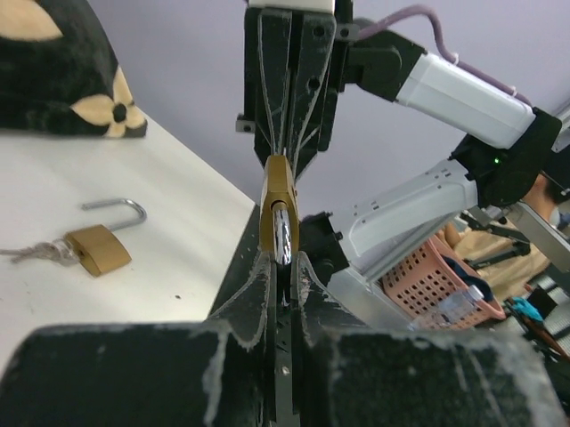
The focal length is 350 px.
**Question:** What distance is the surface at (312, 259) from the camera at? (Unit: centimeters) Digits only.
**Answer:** 47.1

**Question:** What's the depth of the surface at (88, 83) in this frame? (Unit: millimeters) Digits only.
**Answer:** 454

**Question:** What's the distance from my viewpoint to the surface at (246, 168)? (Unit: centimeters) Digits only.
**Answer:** 78.3

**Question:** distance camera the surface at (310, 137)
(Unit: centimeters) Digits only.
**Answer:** 27.0

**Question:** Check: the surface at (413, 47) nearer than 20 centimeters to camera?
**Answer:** No

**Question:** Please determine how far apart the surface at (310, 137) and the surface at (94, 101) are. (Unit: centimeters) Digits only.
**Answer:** 36.4

